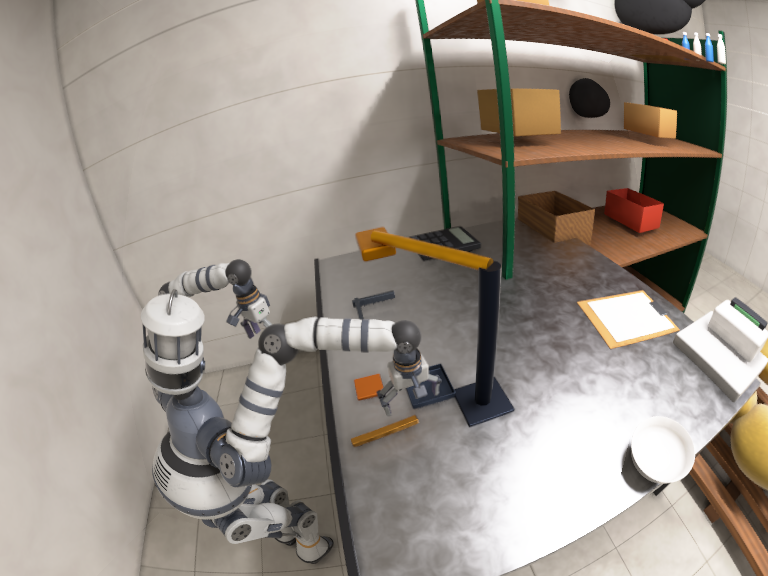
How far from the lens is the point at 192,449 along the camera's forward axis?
2.177 ft

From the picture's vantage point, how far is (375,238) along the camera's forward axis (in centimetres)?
83.8

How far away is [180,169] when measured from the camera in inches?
64.53

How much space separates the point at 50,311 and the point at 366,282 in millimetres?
1688

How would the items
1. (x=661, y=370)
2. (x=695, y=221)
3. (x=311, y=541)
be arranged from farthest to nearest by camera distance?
(x=695, y=221)
(x=311, y=541)
(x=661, y=370)

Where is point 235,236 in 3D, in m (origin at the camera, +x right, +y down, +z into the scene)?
(-0.930, -0.322, 1.929)

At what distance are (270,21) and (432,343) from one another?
183.9 cm

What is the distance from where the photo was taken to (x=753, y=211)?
73.30 inches

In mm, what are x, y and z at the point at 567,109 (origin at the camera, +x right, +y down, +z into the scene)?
(1319, -1283, 1905)

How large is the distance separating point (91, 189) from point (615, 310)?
2922mm

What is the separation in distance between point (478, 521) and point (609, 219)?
2249mm

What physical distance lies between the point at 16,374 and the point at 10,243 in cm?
60.9

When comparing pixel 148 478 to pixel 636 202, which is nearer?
pixel 148 478

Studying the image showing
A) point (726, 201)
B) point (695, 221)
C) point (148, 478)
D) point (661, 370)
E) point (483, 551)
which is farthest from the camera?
point (726, 201)

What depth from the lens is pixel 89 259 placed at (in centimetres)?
147.9

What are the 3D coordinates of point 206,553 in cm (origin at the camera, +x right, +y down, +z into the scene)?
(-92.0, 137.6, 116.3)

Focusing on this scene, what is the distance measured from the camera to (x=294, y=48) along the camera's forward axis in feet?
4.77

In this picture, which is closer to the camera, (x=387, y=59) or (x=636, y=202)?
(x=387, y=59)

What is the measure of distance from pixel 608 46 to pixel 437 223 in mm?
1686

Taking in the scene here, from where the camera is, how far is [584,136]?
1.59 meters

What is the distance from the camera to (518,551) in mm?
508

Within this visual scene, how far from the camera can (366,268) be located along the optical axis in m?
1.66

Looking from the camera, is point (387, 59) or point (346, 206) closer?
point (387, 59)
